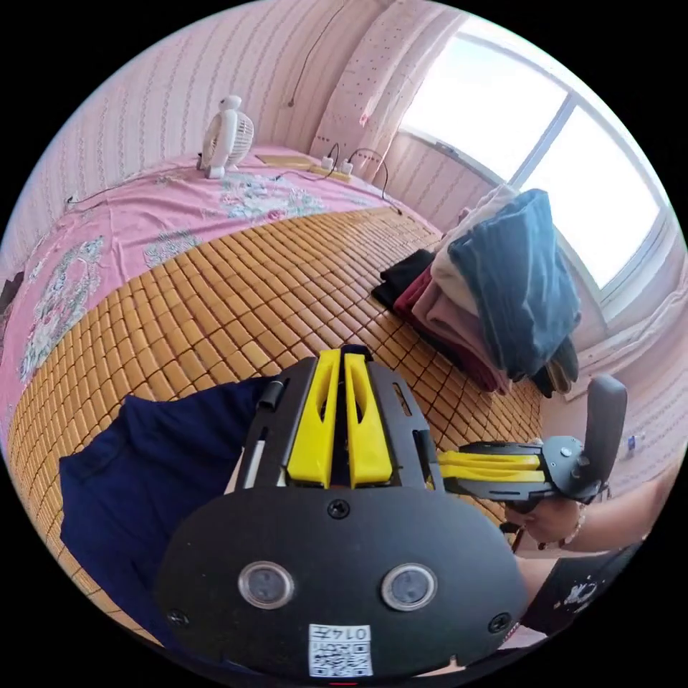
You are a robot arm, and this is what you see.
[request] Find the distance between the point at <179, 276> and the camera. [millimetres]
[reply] 226 mm.
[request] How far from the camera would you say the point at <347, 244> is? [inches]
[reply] 15.4 in.
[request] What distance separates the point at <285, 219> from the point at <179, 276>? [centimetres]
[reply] 25.4 cm.
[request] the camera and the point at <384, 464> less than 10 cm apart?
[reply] Yes.
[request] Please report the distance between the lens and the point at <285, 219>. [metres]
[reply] 0.372 m.
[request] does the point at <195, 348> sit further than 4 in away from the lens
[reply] Yes.
